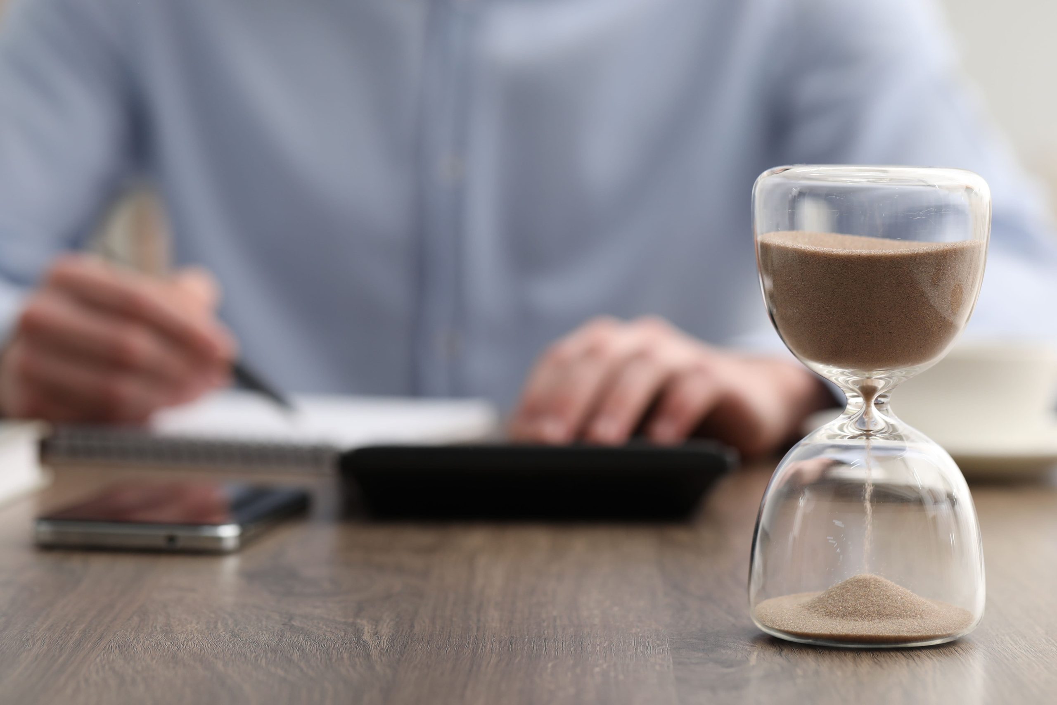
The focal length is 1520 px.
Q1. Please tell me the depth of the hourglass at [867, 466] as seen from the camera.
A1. 39.4 cm

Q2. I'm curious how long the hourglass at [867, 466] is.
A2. 12.0 cm

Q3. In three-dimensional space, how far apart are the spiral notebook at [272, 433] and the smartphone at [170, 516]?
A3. 13.4 cm

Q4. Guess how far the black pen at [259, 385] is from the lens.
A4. 64.7 cm

